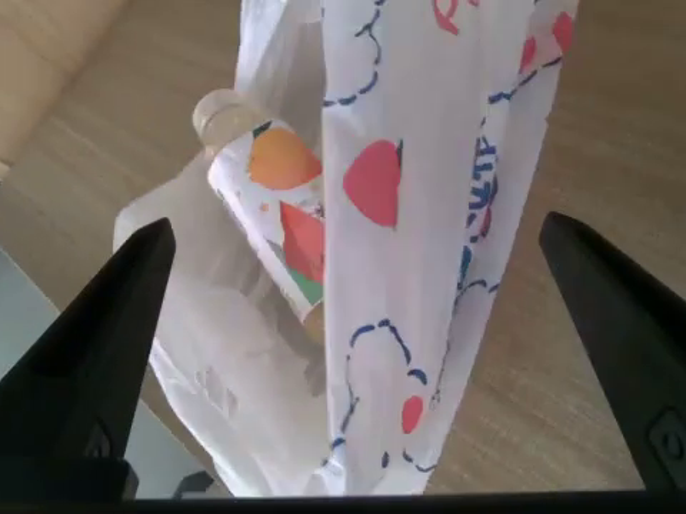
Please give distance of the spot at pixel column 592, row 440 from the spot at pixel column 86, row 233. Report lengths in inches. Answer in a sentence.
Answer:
The direct distance between the spot at pixel column 592, row 440 and the spot at pixel column 86, row 233 works out to 15 in.
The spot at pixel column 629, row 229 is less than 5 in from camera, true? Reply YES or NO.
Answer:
NO.
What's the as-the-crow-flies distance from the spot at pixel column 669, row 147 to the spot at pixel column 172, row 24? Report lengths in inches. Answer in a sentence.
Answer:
distance from the spot at pixel column 669, row 147 to the spot at pixel column 172, row 24 is roughly 17 in
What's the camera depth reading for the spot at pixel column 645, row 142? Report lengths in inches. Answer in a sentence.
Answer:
In this image, the depth of the spot at pixel column 645, row 142 is roughly 11 in.
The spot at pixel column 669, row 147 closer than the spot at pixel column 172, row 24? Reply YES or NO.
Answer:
YES.
